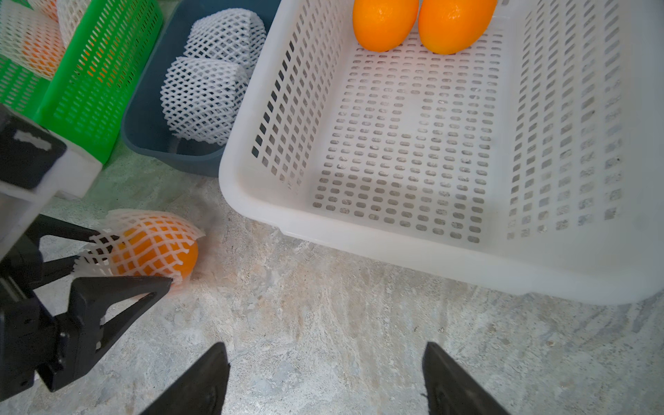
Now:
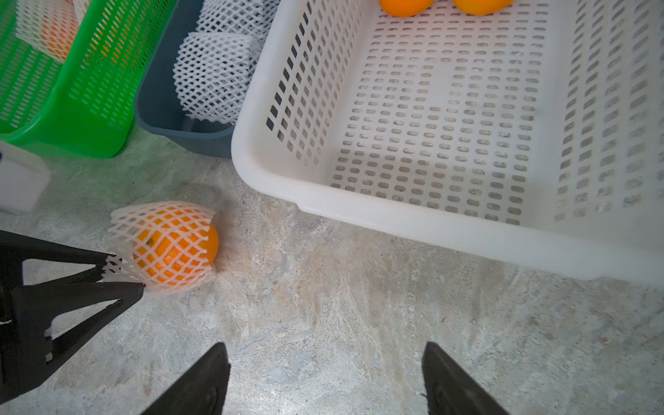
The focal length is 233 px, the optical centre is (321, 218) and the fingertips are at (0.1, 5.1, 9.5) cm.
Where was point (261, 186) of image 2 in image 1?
[246, 212]
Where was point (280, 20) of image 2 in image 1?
[266, 55]
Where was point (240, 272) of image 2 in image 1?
[225, 288]
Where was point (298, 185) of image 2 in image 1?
[281, 210]
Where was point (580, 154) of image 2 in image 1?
[525, 181]
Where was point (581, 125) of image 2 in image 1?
[526, 156]
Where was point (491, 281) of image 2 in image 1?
[457, 292]
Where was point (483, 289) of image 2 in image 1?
[449, 300]
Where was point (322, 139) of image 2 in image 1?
[304, 161]
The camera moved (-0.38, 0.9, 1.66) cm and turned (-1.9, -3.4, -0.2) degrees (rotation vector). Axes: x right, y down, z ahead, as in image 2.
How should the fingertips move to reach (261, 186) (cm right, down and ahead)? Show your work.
In image 1: (246, 212)
Lens distortion: small, but non-square pixels can throw off triangulation
Estimated depth: about 15.0 cm
Right of the camera: about -3.9 cm
Down from the camera: about -1.9 cm
Offset = (right, down, depth) - fingertips = (-3.9, -1.9, 15.0) - (0.1, 5.1, 9.5) = (-4.0, -7.0, 5.5) cm
Between the fingers? no
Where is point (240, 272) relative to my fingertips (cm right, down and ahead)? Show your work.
In image 1: (225, 288)
Lens distortion: small
Corrected for the turn = (225, 288) rotated by (1.9, 3.4, 0.2) degrees = (241, 278)
Parallax in y = 278 - 272 = 6 px, too small to triangulate
Estimated depth: about 25.4 cm
Right of the camera: about -8.8 cm
Down from the camera: about 5.5 cm
Offset = (right, down, depth) - fingertips = (-8.8, 5.5, 25.4) - (0.1, 5.1, 9.5) = (-8.9, 0.4, 15.9) cm
Between the fingers? no
